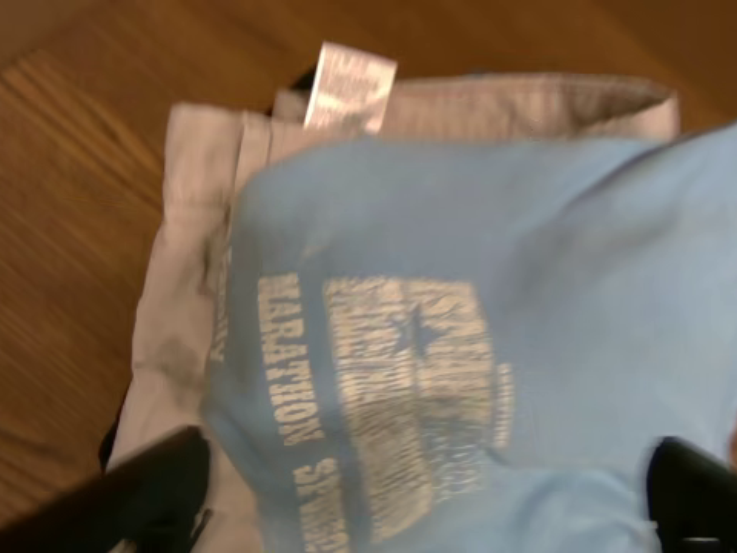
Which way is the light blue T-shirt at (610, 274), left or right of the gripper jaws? Right, I think.
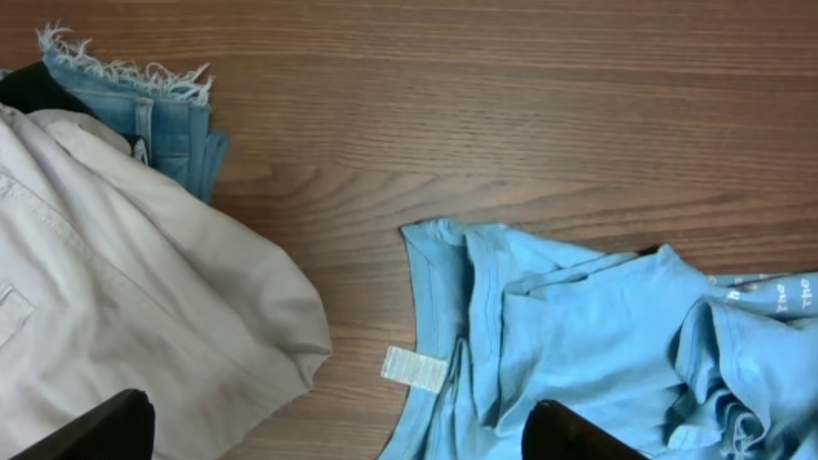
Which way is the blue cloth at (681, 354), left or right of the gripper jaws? Right, I think.
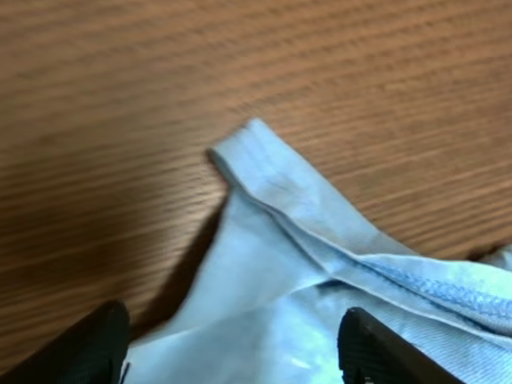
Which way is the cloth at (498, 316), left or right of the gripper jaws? Right, I think.
